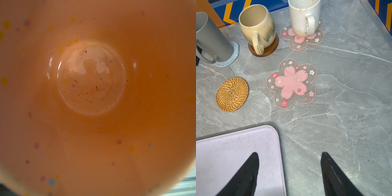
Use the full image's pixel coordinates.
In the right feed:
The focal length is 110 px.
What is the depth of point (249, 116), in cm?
31.5
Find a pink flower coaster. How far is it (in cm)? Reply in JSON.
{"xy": [318, 39], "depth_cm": 36.1}
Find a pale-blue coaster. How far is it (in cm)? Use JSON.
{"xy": [235, 52], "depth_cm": 39.5}
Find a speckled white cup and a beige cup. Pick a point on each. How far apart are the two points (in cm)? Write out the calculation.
Speckled white cup: pixel (303, 15), depth: about 29.4 cm
Beige cup: pixel (257, 25), depth: about 29.1 cm
Offset across the image: about 12.5 cm
Depth offset = 29.4 - 29.1 = 0.3 cm
Distance = sqrt(offset across the image^2 + depth offset^2) = sqrt(12.5^2 + 0.3^2) = 12.5 cm
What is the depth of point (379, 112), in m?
0.265
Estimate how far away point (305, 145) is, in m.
0.268
